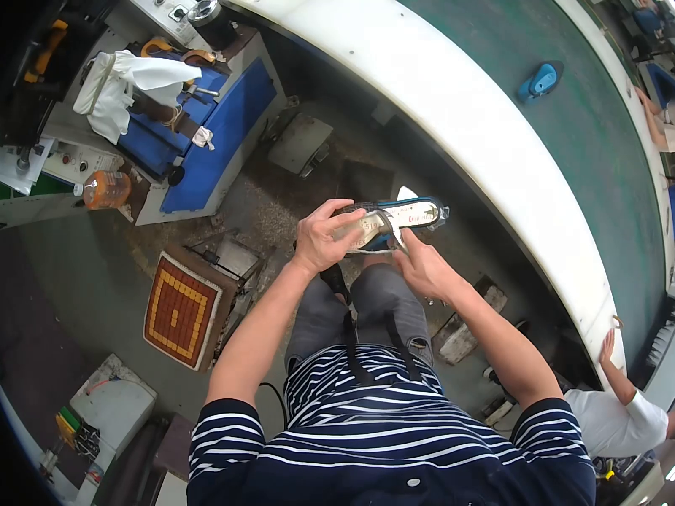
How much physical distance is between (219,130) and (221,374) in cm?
71.2

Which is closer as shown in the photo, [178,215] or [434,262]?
[434,262]

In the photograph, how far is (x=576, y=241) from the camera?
20.85 inches

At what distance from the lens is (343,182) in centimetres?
121.4

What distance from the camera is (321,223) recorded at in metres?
0.401

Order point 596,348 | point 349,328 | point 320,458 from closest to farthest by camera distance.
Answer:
point 320,458, point 349,328, point 596,348

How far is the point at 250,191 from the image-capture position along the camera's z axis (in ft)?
3.951

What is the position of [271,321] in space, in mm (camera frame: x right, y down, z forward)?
(-103, 106, 385)

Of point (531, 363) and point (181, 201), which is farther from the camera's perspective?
point (181, 201)

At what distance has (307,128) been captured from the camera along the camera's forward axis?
1021mm

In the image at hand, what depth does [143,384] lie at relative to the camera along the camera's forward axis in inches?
53.59

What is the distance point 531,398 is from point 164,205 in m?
1.002

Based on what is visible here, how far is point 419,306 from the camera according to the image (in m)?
0.696

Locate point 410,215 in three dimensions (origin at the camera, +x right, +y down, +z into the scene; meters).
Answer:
(0.133, -0.069, 0.462)

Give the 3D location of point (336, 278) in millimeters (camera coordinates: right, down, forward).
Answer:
(-4, 124, 1270)

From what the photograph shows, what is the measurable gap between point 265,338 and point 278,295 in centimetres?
7.2

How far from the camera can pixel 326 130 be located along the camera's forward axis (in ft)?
3.301

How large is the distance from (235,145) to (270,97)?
0.764ft

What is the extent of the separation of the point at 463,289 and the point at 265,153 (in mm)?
1089

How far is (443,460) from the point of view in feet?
0.587

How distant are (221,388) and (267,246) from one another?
3.301 feet

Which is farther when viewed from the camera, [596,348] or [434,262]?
[596,348]

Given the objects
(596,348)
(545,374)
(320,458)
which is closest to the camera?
(320,458)
